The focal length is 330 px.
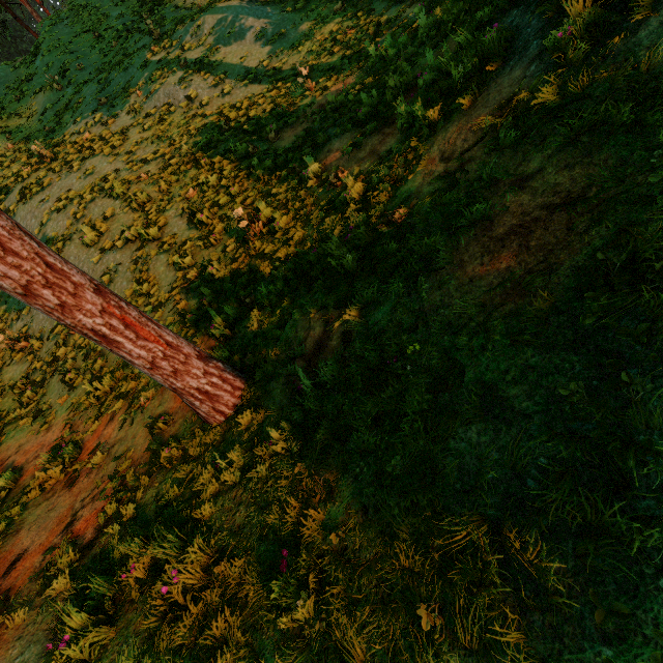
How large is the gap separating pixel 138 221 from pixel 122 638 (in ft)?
32.8

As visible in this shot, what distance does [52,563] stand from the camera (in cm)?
432

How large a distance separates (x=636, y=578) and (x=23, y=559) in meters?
6.74

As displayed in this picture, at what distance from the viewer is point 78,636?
10.1 ft

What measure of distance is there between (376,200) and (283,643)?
193 inches

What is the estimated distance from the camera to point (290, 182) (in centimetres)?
843

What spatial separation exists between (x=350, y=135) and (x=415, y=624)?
8.53 metres

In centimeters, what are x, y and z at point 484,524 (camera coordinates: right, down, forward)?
(86, 109, 187)

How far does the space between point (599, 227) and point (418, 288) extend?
1.42m

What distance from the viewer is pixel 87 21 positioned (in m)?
21.0

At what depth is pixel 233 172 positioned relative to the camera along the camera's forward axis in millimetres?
9961

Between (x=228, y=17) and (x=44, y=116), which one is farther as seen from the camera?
(x=44, y=116)

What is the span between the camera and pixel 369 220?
468 centimetres

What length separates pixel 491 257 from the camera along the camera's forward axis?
9.00ft

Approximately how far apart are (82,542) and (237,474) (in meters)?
2.53

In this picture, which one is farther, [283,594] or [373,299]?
[373,299]

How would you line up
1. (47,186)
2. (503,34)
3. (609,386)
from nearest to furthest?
(609,386) < (503,34) < (47,186)

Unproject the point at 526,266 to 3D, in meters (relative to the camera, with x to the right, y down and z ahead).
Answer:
(1.44, -0.48, 2.44)

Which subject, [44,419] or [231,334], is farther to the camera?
[44,419]

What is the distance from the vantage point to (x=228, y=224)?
8781 millimetres

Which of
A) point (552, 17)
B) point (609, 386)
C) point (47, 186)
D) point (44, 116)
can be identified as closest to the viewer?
point (609, 386)

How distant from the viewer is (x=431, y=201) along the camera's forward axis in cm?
384

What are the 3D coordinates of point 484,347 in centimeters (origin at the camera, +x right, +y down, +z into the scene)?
(108, 11, 235)
